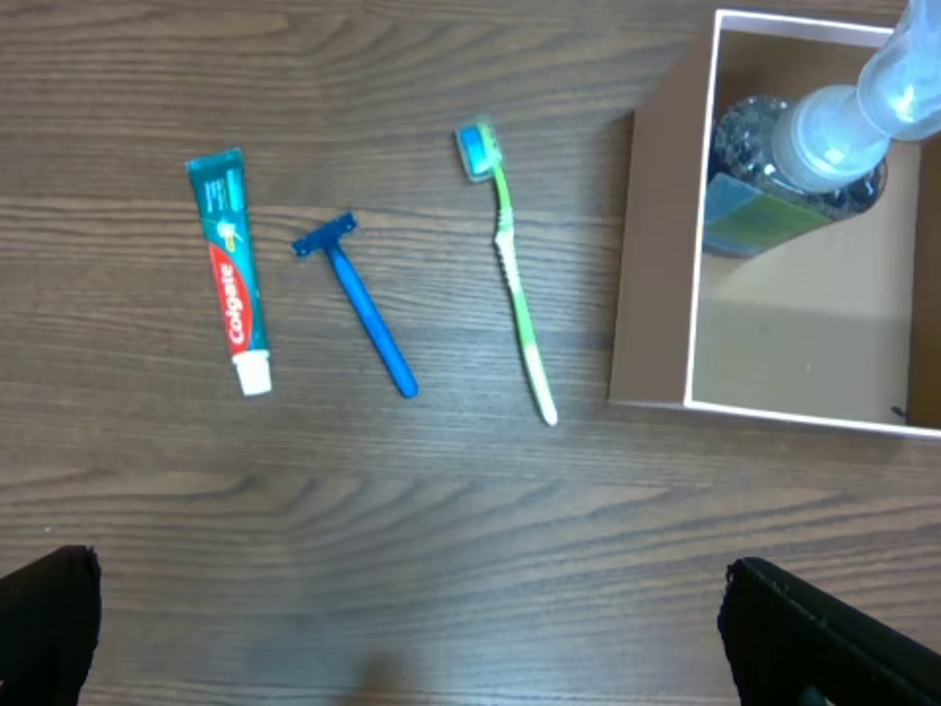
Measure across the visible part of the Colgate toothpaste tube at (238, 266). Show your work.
True size ~ 14.7 cm
Opposite edges: (212, 155), (267, 391)
Apparent size = sqrt((267 - 212)**2 + (391 - 155)**2) = 242 px
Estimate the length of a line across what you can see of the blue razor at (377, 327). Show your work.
True size ~ 11.2 cm
Opposite edges: (320, 227), (415, 394)
Apparent size = sqrt((415 - 320)**2 + (394 - 227)**2) = 192 px
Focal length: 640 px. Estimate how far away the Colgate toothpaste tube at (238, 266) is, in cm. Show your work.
Distance from the camera = focal length * true size / apparent size = 640 * 14.7 / 242 = 38.9 cm
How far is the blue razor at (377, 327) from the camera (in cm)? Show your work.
Distance from the camera = focal length * true size / apparent size = 640 * 11.2 / 192 = 37.3 cm
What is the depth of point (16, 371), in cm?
37.4
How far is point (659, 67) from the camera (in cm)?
39.8
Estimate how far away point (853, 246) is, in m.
0.392
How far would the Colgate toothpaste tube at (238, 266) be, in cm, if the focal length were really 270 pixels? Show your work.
Distance from the camera = focal length * true size / apparent size = 270 * 14.7 / 242 = 16.4 cm
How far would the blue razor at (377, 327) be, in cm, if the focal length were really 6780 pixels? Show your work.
Distance from the camera = focal length * true size / apparent size = 6780 * 11.2 / 192 = 395.5 cm
